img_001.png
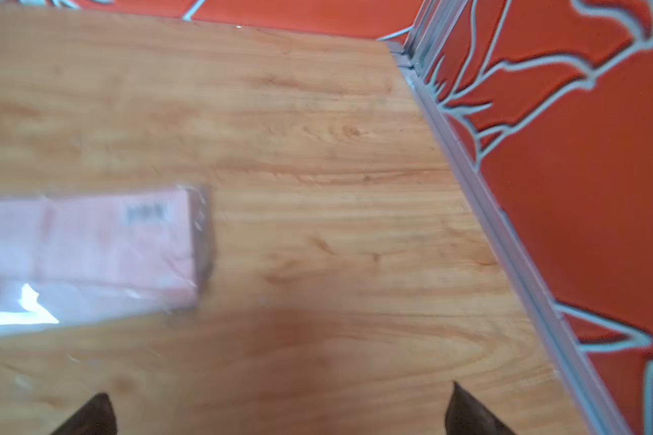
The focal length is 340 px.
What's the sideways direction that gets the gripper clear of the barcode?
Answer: right
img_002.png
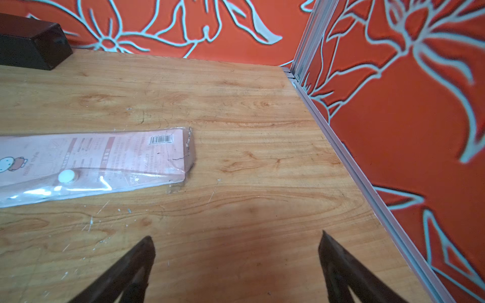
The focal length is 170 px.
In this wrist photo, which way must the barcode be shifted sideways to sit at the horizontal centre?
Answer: right
